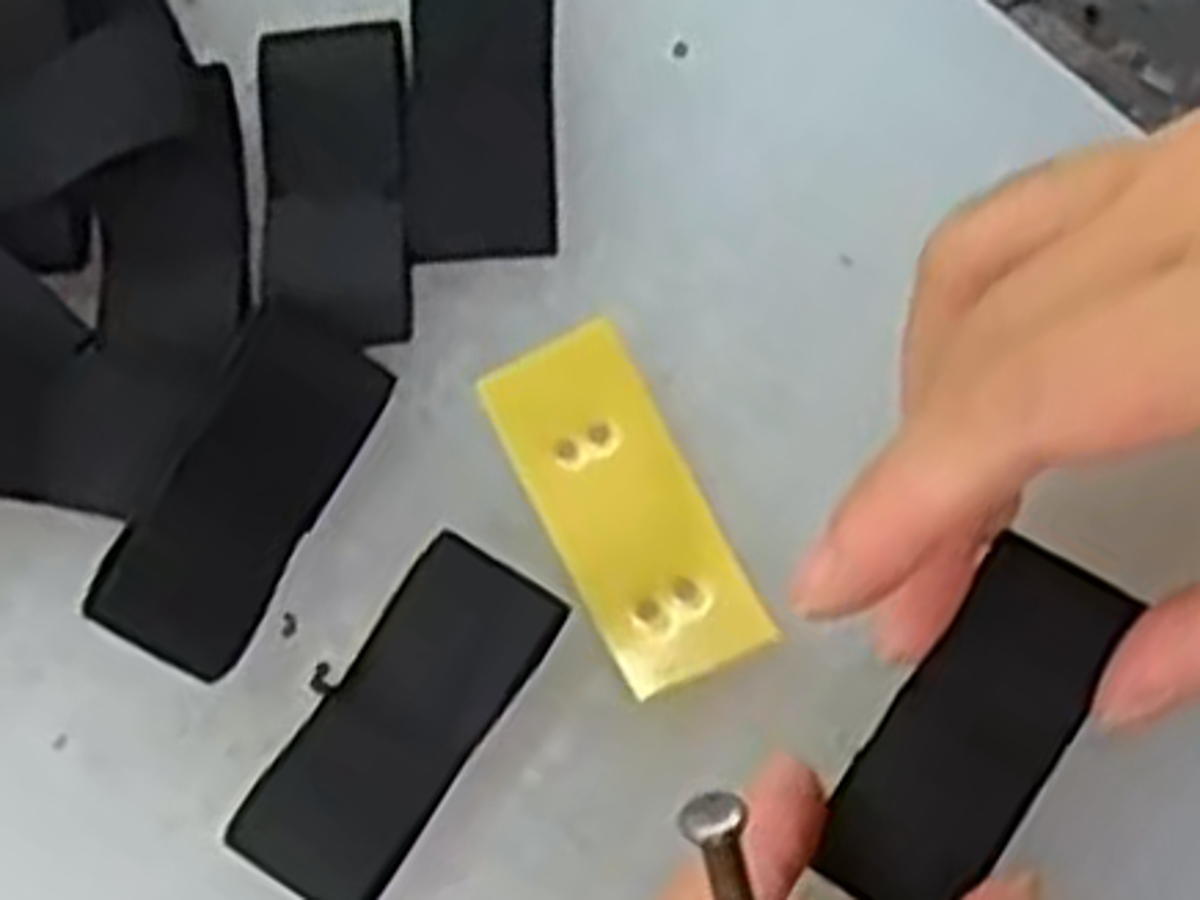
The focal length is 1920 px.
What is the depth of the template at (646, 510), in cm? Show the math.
Opposite edges: (537, 347), (709, 675)
Physical size ≈ 6.1 cm
Size in pixels = sqrt((709 - 537)^2 + (675 - 347)^2) = 370 px
Depth = focal length * physical size / size in pixels = 1920 * 6.1 / 370 = 31.7 cm
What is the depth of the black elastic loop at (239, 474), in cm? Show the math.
Opposite edges: (333, 331), (147, 653)
Physical size ≈ 6.1 cm
Size in pixels = sqrt((333 - 147)^2 + (653 - 331)^2) = 372 px
Depth = focal length * physical size / size in pixels = 1920 * 6.1 / 372 = 31.5 cm
